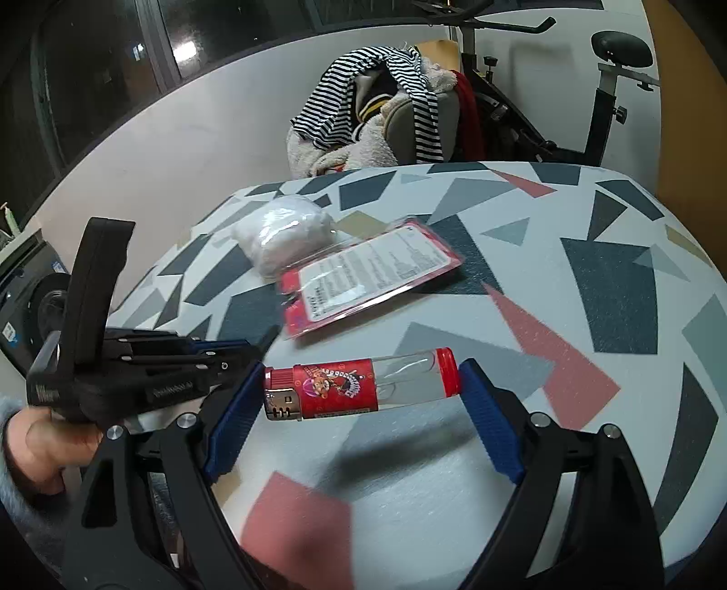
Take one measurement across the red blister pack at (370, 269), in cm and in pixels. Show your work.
Real size ≈ 15.5 cm
Edges: (287, 305), (442, 240)
Apparent size = √((442 − 287)² + (305 − 240)²) = 168 px
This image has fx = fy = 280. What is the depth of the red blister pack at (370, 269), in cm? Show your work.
Depth = focal length × real size / apparent size = 280 × 15.5 / 168 = 25.8 cm
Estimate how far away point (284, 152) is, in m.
1.064
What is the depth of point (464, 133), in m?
0.751
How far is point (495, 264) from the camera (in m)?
0.230
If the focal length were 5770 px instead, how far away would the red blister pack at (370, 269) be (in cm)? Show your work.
Depth = focal length × real size / apparent size = 5770 × 15.5 / 168 = 532.4 cm
